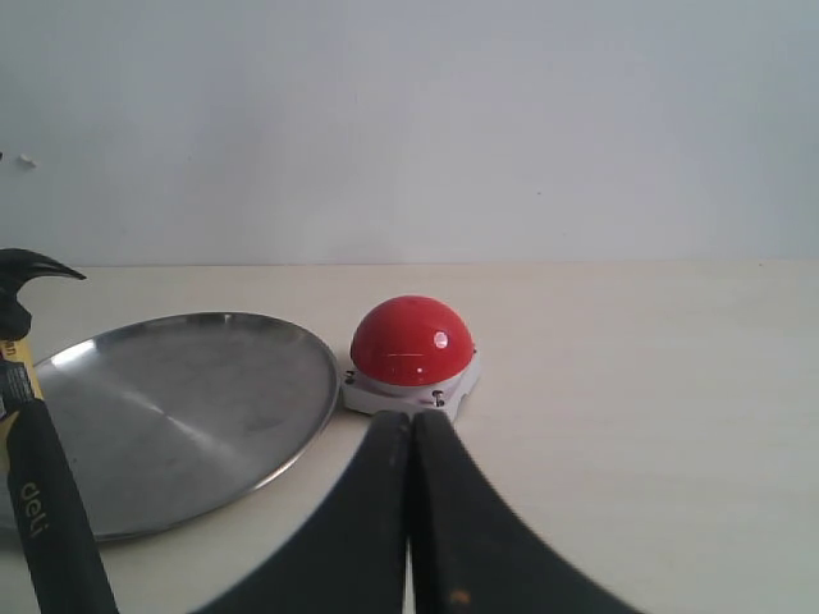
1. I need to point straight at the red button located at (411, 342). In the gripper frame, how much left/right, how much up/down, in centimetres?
Right by 0.7 cm, then down by 12.5 cm.
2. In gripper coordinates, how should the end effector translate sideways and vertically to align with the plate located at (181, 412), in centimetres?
Left by 16.9 cm, then down by 19.1 cm.
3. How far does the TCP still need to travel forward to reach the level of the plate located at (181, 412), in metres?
Approx. 0.322 m.
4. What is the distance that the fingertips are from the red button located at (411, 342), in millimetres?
Approx. 331 mm.
